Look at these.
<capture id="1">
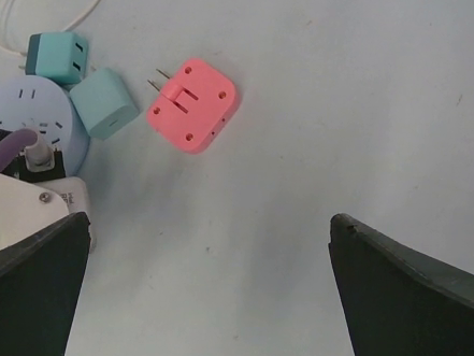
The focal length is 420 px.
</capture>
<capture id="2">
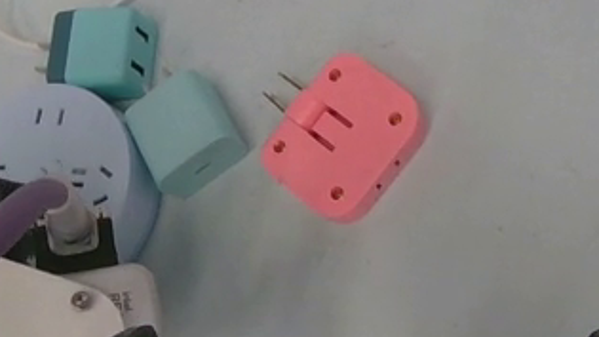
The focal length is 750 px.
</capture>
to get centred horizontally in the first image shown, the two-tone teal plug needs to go right.
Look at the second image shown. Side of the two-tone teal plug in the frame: left.
